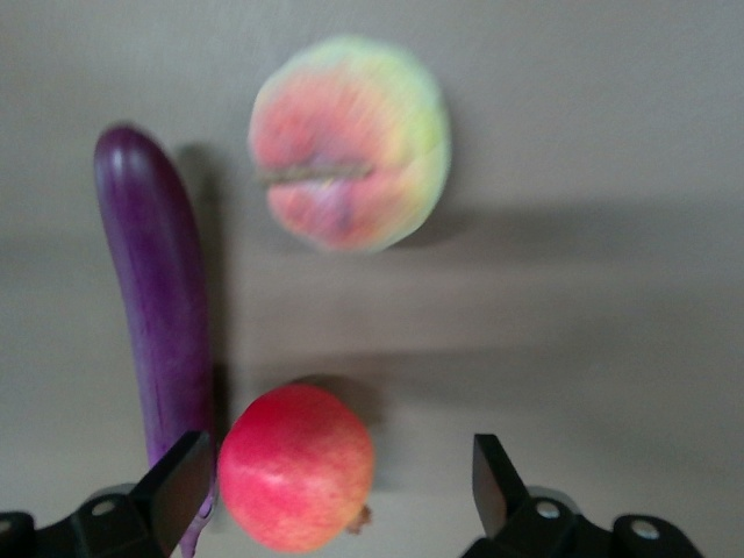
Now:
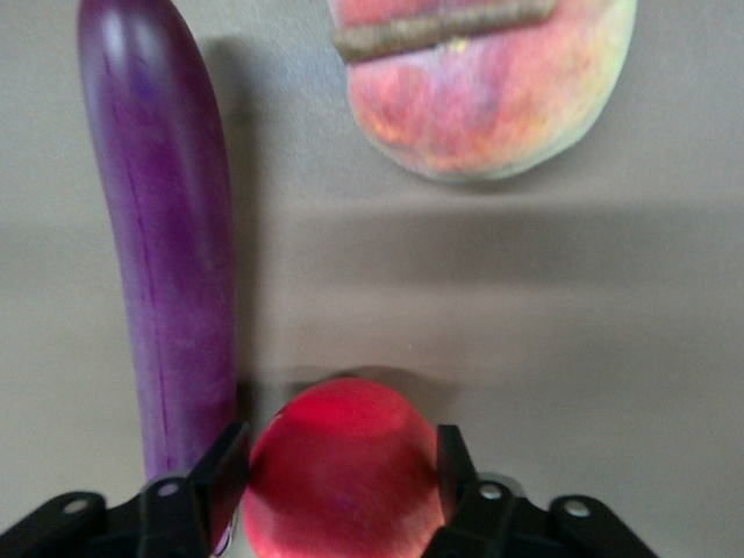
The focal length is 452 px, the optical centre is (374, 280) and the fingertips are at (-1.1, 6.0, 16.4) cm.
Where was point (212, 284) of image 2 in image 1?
[190, 319]
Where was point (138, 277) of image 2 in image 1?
[138, 317]
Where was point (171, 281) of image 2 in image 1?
[161, 321]
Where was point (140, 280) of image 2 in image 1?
[139, 320]
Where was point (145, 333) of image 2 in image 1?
[145, 355]
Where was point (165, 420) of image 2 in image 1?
[160, 417]
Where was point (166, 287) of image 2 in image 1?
[157, 325]
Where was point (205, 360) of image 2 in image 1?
[188, 373]
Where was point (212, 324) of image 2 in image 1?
[192, 347]
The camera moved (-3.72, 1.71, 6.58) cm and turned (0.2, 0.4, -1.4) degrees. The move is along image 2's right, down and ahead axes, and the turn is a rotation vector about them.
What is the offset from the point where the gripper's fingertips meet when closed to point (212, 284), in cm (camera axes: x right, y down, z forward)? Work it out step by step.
Same point in image 1: (190, 319)
Lens distortion: small
Without the rotation = (190, 319) rotated by (-0.2, -0.4, 1.4) degrees = (185, 316)
Disparity in y = 316 - 284 = 32 px
Pixels from centre = 316 - 280 = 36 px
Depth = (focal length × move down - pixels from centre × move ahead) / disparity = (452 × 1.71 - 36 × 6.58) / 32 = (772.92 - 236.88) / 32 = 536.04 / 32 = 16.8 cm
Right of the camera = (x - centre x) × depth / focal length = (212 - 374) × 16.8 / 452 = -6.0 cm
Down from the camera = (y - centre y) × depth / focal length = (284 - 280) × 16.8 / 452 = 0.1 cm
From the fingertips = (right, down, depth) - fingertips = (-6.0, 0.1, 16.8) - (-1.1, 6.0, 16.4) = (-4.9, -5.9, 0.4) cm
Between the fingers? no
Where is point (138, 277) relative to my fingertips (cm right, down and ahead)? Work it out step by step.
Same point in image 1: (138, 317)
Lens distortion: small
Without the rotation = (138, 317) rotated by (-0.2, -0.4, 1.4) degrees = (133, 313)
Disparity in y = 313 - 277 = 36 px
Pixels from centre = 313 - 280 = 33 px
Depth = (focal length × move down - pixels from centre × move ahead) / disparity = (452 × 1.71 - 33 × 6.58) / 36 = (772.92 - 217.14) / 36 = 555.78 / 36 = 15.4 cm
Right of the camera = (x - centre x) × depth / focal length = (138 - 374) × 15.4 / 452 = -8.0 cm
Down from the camera = (y - centre y) × depth / focal length = (277 - 280) × 15.4 / 452 = -0.1 cm
From the fingertips = (right, down, depth) - fingertips = (-8.0, -0.1, 15.4) - (-1.1, 6.0, 16.4) = (-6.9, -6.1, -1.0) cm
Between the fingers? no
